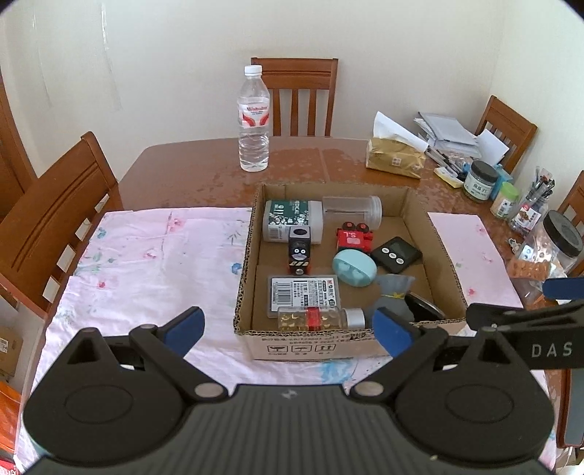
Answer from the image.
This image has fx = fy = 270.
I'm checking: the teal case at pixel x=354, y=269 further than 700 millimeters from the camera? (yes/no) no
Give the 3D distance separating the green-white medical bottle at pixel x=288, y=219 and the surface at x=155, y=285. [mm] 209 millimeters
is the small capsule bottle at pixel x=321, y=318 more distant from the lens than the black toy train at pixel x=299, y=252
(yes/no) no
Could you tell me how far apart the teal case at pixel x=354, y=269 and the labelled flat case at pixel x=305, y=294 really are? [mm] 70 millimeters
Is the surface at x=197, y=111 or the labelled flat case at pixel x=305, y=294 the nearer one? the labelled flat case at pixel x=305, y=294
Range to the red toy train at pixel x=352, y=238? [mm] 364 millimeters
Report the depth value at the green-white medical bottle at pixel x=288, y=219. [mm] 365 millimeters
